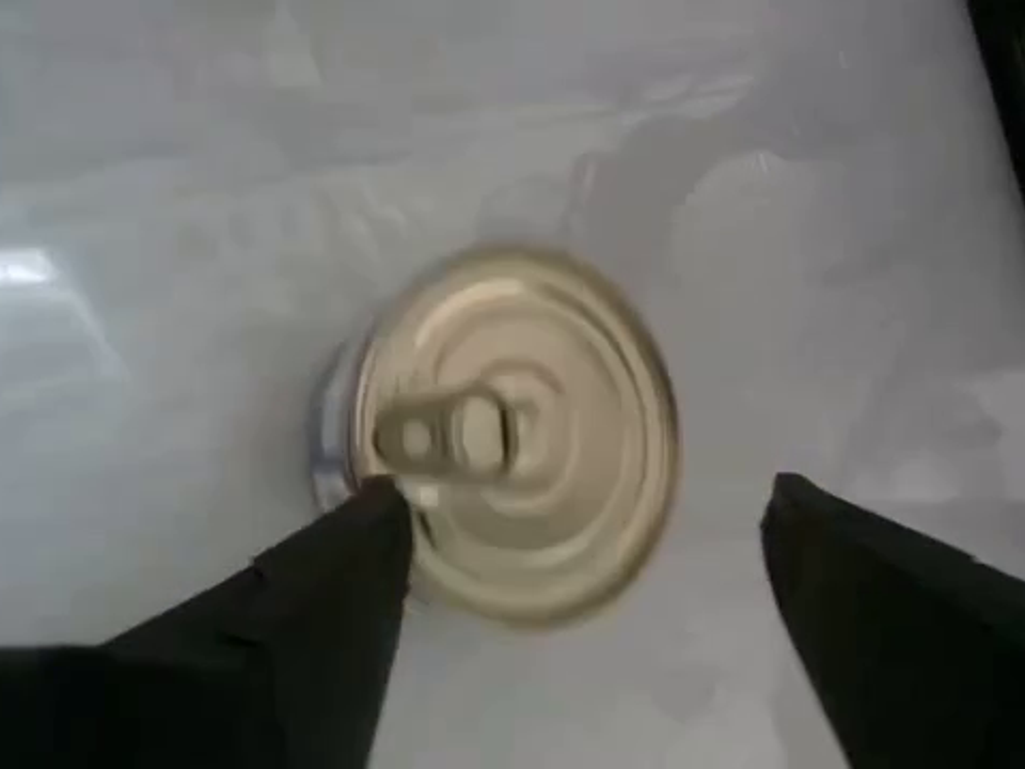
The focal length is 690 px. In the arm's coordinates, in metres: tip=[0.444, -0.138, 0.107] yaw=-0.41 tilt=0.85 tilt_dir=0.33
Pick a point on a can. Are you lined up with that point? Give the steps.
Can: pixel (494, 396)
Spot straight below the gripper: (438, 513)
Offset right in the image ≈ 0.011 m
Offset up in the image ≈ 0.024 m
Image right, in the arm's axes = (cos(yaw), sin(yaw)) = (cos(-0.41), sin(-0.41)) = (0.917, -0.399)
Image up, in the arm's axes = (-sin(yaw), cos(yaw)) = (0.399, 0.917)
Move = offset right × image right + offset up × image up = 0.011 × (0.917, -0.399) + 0.024 × (0.399, 0.917) = (0.020, 0.018) m
New position = tip + move = (0.444, -0.138) + (0.020, 0.018) = (0.464, -0.120) m
Length of the move = √(0.020² + 0.018²) = 0.027 m
Lined up (within 0.02 m)? 0.027 ≥ 0.02, so no
